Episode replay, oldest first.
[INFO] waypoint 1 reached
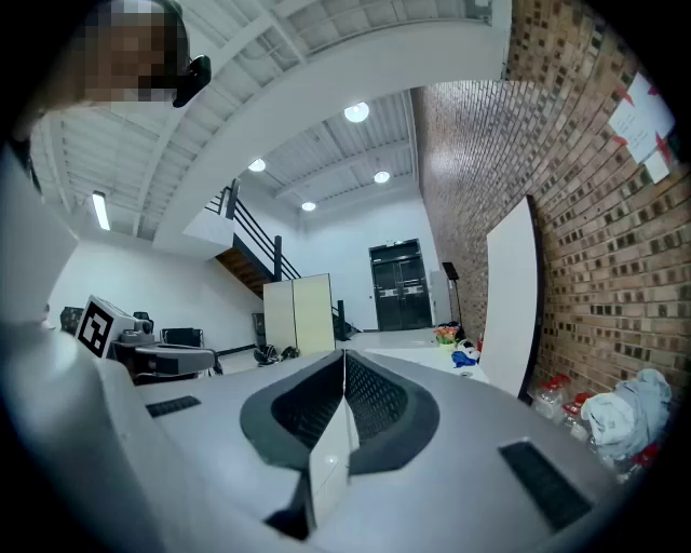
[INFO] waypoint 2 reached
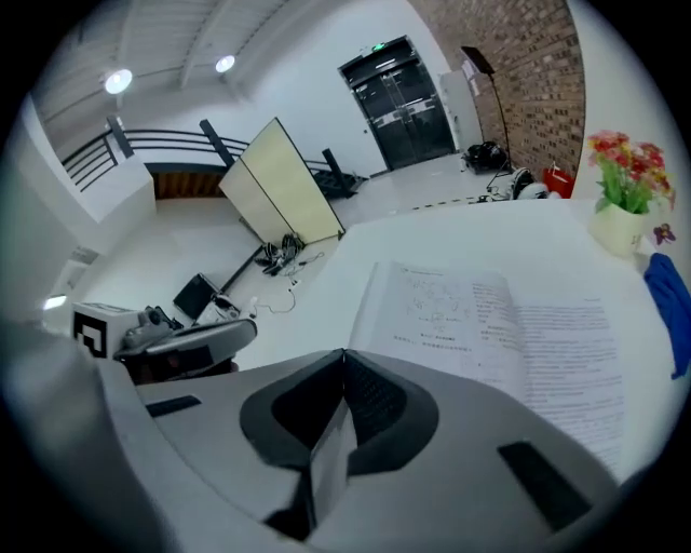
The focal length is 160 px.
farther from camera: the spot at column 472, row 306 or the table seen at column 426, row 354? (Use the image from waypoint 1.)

That's the spot at column 472, row 306.

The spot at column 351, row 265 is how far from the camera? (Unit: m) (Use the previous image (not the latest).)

The depth is 6.57 m.

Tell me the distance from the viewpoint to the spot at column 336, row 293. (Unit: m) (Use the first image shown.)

It's roughly 6.60 m from the lens.

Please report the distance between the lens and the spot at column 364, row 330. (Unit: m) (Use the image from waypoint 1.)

The camera is 6.00 m from the spot at column 364, row 330.

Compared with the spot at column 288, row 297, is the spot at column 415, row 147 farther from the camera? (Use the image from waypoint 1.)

yes

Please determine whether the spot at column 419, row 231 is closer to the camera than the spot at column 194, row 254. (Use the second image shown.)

yes

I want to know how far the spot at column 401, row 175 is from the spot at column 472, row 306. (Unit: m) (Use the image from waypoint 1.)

5.84 m or so.

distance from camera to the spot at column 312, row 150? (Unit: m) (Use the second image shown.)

Approximately 4.35 m.

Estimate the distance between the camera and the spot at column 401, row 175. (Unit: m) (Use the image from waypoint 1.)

Approximately 6.02 m.

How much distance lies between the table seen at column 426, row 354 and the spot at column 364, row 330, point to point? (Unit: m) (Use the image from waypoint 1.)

Looks like 5.23 m.

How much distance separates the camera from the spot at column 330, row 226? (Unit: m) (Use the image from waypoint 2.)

Roughly 2.38 m from the viewpoint.

